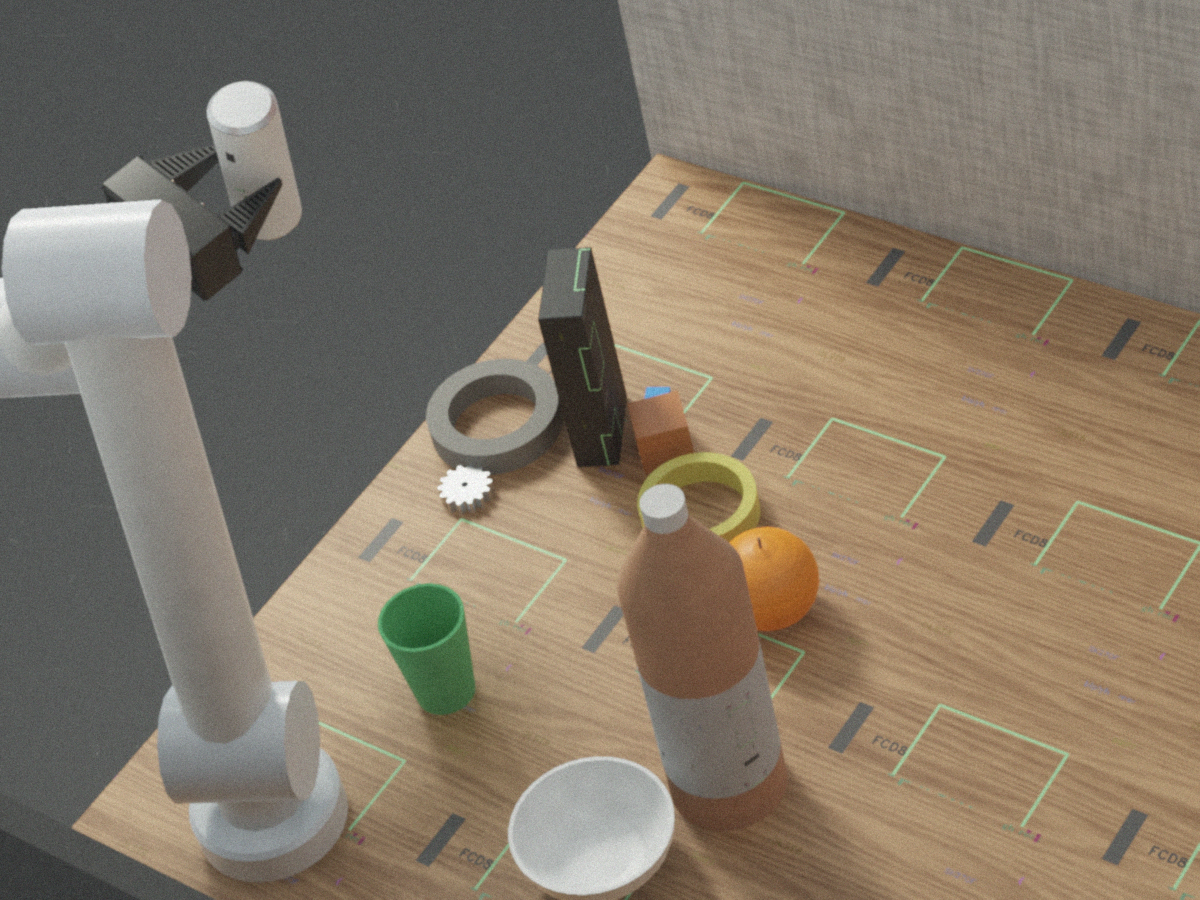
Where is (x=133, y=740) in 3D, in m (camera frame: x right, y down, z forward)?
(-0.550, 0.343, 3.327)

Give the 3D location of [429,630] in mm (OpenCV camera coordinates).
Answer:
(-132, 140, 2185)

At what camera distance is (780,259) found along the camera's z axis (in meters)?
2.47

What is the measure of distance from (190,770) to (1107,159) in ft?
2.89

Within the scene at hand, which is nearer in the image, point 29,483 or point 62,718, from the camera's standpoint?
point 62,718

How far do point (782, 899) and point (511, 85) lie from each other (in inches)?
87.86

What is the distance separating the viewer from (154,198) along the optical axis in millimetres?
2122

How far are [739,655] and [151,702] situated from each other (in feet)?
5.14

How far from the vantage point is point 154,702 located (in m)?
3.36

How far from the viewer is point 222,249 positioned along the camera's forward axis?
6.931 ft

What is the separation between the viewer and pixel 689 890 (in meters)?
2.03

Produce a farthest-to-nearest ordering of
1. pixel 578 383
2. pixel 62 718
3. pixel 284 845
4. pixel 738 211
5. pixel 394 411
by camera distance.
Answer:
pixel 394 411, pixel 62 718, pixel 738 211, pixel 578 383, pixel 284 845

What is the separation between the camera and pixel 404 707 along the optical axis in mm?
2195

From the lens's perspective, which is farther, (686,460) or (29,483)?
(29,483)

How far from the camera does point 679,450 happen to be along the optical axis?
2.31 meters

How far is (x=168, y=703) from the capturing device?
2.05 meters

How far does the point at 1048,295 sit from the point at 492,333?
142.0 cm

